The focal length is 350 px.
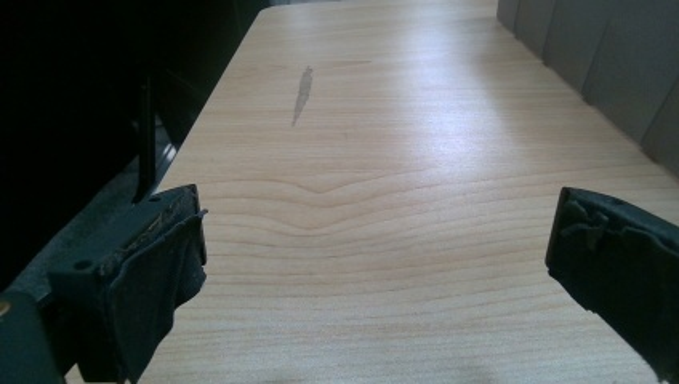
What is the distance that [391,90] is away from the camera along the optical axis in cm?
26.9

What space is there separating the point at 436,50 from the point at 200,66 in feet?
5.78

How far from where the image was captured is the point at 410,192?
18.2cm

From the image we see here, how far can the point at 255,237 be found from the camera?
167mm

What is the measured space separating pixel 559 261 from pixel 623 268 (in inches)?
0.60

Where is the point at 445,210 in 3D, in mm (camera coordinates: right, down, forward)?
(52, 9, 172)

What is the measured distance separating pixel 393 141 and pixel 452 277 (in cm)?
10.2

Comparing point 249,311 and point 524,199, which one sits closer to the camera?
point 249,311

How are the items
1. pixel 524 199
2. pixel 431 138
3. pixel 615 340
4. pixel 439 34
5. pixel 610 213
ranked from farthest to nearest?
pixel 439 34, pixel 431 138, pixel 524 199, pixel 615 340, pixel 610 213

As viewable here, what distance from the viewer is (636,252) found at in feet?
0.22

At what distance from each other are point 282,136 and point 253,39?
0.689 ft

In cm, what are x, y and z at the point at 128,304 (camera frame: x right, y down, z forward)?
(-3.7, 2.0, 6.1)

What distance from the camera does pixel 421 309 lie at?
0.13 meters

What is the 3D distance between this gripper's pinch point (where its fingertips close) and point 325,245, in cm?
5.6

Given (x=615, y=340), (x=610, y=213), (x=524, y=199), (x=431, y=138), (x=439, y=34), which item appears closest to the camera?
(x=610, y=213)

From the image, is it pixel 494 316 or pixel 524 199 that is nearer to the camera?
pixel 494 316

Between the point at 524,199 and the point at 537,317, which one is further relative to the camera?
the point at 524,199

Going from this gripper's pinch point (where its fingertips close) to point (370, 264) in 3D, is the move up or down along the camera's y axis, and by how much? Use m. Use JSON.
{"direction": "down", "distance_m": 0.029}

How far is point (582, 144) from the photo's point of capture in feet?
0.66

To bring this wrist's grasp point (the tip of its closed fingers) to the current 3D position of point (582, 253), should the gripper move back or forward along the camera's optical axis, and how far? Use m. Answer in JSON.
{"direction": "back", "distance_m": 0.032}

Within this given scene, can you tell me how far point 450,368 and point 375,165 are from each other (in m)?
0.11

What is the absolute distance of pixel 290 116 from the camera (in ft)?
0.82

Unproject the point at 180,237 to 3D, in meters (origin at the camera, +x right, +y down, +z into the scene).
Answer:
(-0.035, 0.010, 0.076)

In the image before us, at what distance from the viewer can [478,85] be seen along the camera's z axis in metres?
0.27

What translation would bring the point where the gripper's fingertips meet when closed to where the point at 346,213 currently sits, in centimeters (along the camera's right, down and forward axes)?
(-0.6, 0.9, 6.3)

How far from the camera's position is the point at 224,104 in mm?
272

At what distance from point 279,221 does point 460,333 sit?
3.76 inches
